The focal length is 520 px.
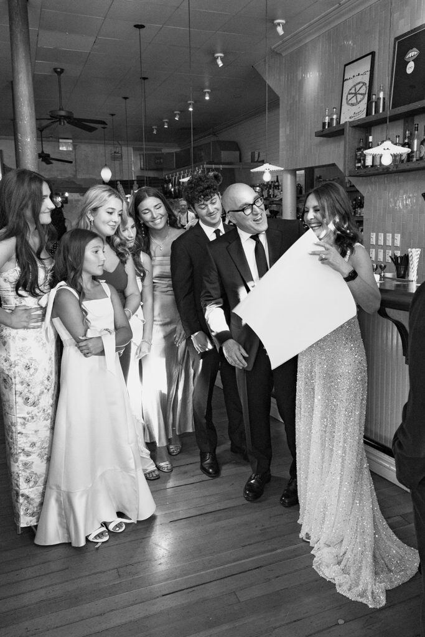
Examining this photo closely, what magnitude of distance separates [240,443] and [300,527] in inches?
38.5

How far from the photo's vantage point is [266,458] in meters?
3.02

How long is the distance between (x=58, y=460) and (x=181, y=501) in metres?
0.85

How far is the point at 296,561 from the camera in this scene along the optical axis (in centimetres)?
244

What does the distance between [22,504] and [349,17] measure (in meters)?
6.32

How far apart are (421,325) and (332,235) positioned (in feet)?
4.29

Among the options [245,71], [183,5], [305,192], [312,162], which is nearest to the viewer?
[183,5]

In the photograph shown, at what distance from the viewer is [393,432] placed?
10.1 ft

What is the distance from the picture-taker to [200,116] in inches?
496

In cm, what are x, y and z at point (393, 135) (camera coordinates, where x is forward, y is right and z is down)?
(578, 200, -203)

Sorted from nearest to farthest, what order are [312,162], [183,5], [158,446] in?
[158,446] → [183,5] → [312,162]

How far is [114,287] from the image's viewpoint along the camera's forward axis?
307 centimetres

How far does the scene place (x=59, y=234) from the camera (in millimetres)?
8180

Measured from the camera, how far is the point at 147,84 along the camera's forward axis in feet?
30.9

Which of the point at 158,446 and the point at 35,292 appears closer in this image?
the point at 35,292

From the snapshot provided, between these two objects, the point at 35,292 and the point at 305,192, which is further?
the point at 305,192

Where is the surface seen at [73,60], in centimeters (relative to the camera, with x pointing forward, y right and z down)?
(804, -214, -398)

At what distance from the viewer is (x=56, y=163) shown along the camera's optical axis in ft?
54.4

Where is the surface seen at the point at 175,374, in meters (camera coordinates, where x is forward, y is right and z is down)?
(3.74, -0.27, 0.40)

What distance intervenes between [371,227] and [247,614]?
202 inches

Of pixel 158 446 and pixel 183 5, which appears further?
pixel 183 5

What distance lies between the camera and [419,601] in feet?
7.00

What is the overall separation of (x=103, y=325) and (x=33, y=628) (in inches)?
53.1
